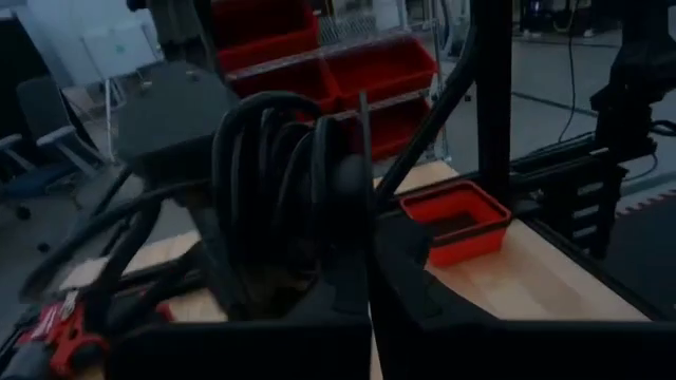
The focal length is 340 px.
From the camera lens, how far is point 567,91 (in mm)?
2911

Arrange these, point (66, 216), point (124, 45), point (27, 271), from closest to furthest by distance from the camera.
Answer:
point (27, 271), point (66, 216), point (124, 45)

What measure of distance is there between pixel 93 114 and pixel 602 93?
4.94 meters

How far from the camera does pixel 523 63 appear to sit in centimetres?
399.2

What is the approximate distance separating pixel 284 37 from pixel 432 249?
1.44 meters

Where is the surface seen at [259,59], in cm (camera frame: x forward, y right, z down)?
(158.8, -37.7, -62.2)

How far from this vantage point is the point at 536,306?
0.36 meters

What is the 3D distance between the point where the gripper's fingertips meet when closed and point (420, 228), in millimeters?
108

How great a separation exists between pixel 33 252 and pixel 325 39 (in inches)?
100.54

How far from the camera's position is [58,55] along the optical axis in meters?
3.78

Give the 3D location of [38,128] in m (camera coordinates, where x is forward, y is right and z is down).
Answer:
(2.264, -2.020, -0.434)

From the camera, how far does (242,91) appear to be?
1698mm

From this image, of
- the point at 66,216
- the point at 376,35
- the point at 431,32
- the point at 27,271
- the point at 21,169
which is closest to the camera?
the point at 376,35

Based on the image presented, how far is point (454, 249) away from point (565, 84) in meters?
3.43

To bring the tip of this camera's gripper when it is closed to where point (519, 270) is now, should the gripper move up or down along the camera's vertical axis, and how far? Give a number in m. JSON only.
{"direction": "down", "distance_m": 0.074}

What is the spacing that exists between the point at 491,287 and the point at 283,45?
4.910 ft

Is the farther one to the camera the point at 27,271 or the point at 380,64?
the point at 27,271

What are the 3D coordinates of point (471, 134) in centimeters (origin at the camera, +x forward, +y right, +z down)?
(259.6, 99.9, -44.5)

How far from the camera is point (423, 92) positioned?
73.21 inches

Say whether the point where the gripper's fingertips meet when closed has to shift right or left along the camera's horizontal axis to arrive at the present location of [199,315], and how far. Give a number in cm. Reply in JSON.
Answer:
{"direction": "left", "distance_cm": 20.0}

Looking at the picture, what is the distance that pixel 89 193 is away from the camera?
2751mm

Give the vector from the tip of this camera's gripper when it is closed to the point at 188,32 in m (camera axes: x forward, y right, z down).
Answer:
(0.197, -0.147, -0.165)

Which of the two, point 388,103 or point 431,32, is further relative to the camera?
point 431,32

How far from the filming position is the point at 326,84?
174.4 cm

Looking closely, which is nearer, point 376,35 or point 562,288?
point 562,288

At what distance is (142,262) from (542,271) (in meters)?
0.62

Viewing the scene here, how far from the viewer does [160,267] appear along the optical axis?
545 mm
